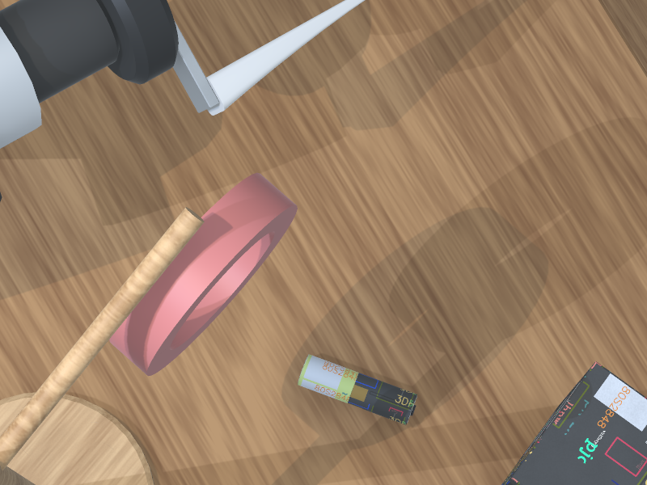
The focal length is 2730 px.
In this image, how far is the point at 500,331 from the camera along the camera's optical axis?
5.052ft

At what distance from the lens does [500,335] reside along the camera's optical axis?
60.62 inches

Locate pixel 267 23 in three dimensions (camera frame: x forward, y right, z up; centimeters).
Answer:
(156.8, -3.2, 12.5)

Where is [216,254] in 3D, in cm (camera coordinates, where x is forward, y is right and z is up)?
(126.9, -5.0, -0.5)

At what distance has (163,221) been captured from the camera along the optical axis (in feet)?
5.087

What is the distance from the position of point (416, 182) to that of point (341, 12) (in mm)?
189

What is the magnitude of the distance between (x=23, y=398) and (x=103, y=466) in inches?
2.31

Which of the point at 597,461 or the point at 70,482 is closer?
the point at 597,461

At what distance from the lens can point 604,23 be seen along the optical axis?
5.143ft

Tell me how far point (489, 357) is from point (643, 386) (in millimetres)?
88

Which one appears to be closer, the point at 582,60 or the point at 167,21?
the point at 167,21

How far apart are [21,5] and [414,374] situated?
0.340 metres

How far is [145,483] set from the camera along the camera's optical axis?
1.513 meters

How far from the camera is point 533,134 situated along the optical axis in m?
1.558

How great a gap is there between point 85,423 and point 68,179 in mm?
142

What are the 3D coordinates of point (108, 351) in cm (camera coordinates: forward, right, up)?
(153.9, -12.1, -6.1)

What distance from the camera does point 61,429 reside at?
1518 millimetres

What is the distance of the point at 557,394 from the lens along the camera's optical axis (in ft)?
5.034

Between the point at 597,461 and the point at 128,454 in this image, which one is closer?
the point at 597,461

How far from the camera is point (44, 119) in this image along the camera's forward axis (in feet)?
5.118

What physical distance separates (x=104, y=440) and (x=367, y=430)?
147 millimetres
